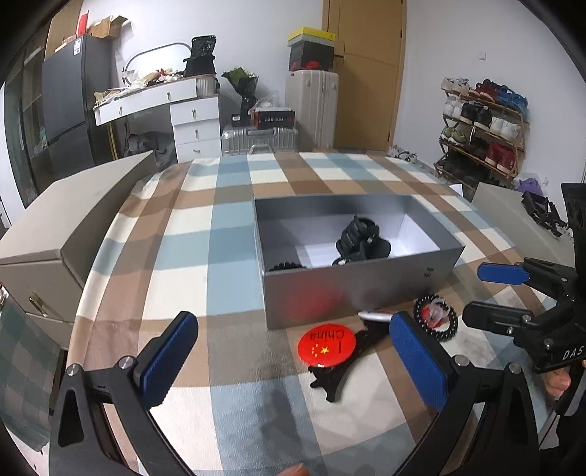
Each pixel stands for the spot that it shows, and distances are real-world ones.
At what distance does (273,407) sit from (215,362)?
0.178 feet

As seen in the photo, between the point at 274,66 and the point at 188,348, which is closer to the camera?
the point at 188,348

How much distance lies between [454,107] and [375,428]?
176.2 cm

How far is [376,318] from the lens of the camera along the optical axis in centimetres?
16.3

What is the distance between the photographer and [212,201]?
1.062 ft

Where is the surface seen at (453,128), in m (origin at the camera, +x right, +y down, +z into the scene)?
(1.183, -0.903, 1.171)

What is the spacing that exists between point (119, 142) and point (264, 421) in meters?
2.26

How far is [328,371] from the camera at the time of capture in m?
0.14

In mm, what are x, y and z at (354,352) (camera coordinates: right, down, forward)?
(44, 74, 147)

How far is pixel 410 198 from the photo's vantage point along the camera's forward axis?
235 mm

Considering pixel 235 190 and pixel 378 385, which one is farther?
pixel 235 190

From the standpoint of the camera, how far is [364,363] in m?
0.15

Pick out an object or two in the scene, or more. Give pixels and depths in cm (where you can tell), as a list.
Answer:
- flat black hair clip [341,377]: 13.3 cm
- beige cabinet [73,227]
- shoe rack [483,125]
- grey open box [348,293]: 16.0 cm
- white dresser [190,121]: 122.4 cm

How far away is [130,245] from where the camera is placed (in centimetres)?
23.7

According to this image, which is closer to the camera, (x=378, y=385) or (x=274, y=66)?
(x=378, y=385)

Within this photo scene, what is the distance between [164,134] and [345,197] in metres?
1.93

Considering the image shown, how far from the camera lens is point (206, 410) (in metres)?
0.12

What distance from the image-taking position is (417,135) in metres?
1.74
